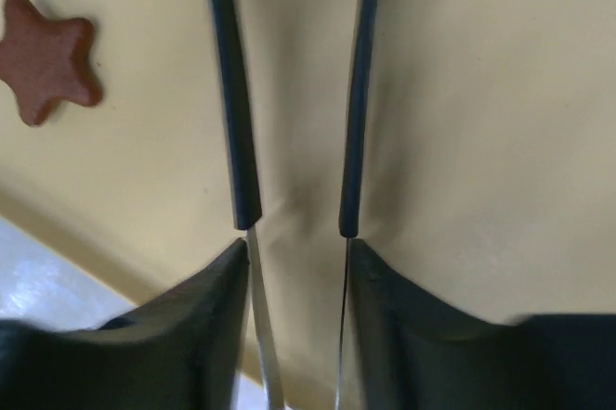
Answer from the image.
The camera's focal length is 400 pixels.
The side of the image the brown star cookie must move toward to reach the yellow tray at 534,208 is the right.
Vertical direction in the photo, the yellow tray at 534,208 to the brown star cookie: up.
